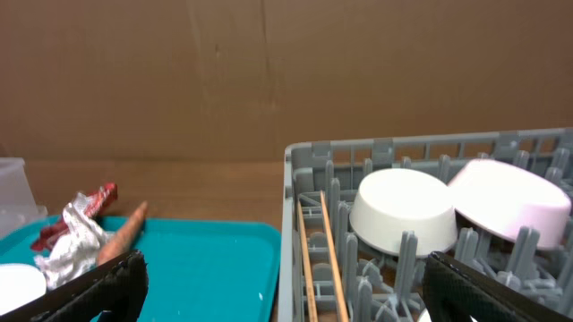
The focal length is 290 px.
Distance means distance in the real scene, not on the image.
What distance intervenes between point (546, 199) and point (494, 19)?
35.1cm

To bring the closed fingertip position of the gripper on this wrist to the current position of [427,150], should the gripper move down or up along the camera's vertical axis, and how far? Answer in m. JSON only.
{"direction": "up", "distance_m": 0.049}

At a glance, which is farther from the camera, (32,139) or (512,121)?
(32,139)

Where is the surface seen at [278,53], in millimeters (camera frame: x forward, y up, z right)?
(554, 204, -9)

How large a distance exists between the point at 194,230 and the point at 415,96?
0.46 m

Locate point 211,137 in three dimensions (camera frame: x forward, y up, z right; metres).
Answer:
(0.649, 0.051, -0.161)

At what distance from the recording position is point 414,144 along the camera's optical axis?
0.43 meters

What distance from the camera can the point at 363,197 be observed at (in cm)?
31.8

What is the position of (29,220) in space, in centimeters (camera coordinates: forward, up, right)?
(46.6, -9.8, -41.2)

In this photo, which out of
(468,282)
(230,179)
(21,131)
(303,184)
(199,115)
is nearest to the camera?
(468,282)

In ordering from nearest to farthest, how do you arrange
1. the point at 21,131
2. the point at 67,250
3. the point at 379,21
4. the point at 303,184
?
1. the point at 67,250
2. the point at 303,184
3. the point at 379,21
4. the point at 21,131

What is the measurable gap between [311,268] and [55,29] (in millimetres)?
711

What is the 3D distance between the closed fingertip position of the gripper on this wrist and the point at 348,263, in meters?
0.18

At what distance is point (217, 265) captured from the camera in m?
0.36

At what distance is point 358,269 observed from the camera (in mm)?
306

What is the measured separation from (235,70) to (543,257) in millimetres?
542

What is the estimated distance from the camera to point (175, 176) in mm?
605

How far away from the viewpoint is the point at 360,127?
1.917ft

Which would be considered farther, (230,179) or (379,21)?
(230,179)

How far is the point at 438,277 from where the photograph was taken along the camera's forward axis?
87mm

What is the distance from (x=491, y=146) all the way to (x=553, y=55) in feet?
0.69

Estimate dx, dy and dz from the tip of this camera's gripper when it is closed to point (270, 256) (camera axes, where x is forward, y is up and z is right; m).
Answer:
(0.272, -0.087, -0.016)

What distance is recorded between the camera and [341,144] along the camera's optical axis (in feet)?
1.44

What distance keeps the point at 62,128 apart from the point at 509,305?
0.89 metres

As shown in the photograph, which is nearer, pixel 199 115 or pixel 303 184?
pixel 303 184

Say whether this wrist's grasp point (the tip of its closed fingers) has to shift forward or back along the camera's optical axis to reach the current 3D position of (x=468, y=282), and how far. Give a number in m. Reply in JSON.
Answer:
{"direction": "back", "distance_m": 0.022}

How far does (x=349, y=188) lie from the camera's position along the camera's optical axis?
46.1 cm
